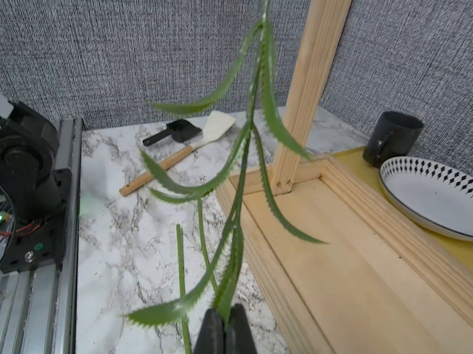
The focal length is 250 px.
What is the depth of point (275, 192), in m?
0.457
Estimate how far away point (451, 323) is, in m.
0.301
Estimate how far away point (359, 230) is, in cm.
40.6
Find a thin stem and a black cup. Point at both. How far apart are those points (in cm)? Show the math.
Thin stem: pixel (180, 238), depth ≈ 36.9 cm
Black cup: pixel (397, 130), depth ≈ 49.1 cm
Gap in the image plane ≈ 45.0 cm
Depth gap = 49.1 − 36.9 = 12.2 cm
Straight-line distance = √(gap in the image plane² + depth gap²) = √(45.0² + 12.2²) = 46.6 cm
